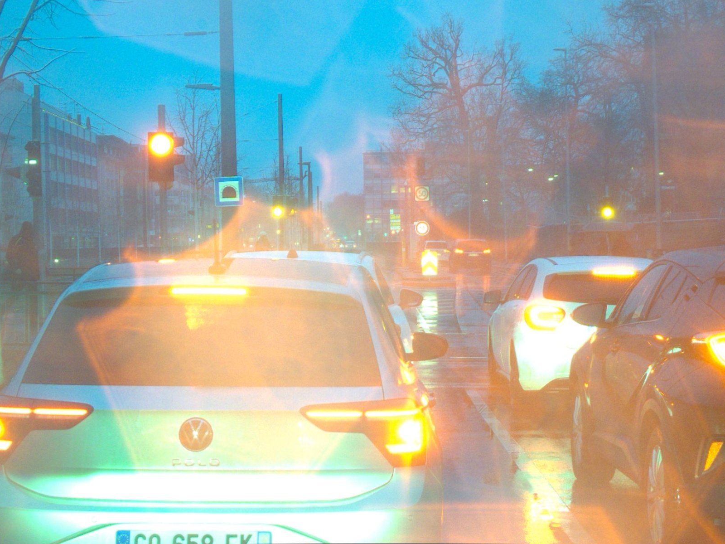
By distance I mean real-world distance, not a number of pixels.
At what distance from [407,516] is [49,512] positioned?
1191 millimetres

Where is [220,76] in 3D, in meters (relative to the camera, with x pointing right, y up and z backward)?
(-2.88, 3.95, -31.58)

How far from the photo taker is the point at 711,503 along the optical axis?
672cm

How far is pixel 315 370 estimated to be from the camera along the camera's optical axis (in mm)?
5197

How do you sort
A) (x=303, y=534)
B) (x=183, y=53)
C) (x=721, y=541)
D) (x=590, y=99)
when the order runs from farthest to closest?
(x=183, y=53)
(x=590, y=99)
(x=721, y=541)
(x=303, y=534)

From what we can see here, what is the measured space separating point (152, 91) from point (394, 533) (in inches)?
1062

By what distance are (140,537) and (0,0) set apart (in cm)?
1026

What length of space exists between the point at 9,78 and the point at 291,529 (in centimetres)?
1022

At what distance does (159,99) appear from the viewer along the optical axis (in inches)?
1239

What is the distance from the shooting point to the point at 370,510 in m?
5.20

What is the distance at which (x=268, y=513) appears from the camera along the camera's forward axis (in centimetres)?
517

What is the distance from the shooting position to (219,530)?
5091 mm

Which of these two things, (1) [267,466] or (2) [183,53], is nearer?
(1) [267,466]

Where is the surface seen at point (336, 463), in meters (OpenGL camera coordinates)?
(-0.09, -0.63, -5.17)

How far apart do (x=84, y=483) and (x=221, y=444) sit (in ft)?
1.58

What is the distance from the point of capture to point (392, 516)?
517cm

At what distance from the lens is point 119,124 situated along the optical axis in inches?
1238

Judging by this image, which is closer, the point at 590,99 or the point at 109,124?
the point at 590,99

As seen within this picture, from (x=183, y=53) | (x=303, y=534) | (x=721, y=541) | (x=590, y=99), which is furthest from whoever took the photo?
(x=183, y=53)

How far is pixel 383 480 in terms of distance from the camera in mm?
5195

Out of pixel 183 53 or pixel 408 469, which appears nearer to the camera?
pixel 408 469

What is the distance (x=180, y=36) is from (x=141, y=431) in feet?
88.5

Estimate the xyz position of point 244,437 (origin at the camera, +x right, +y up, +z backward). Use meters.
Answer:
(-0.39, -0.54, -5.15)
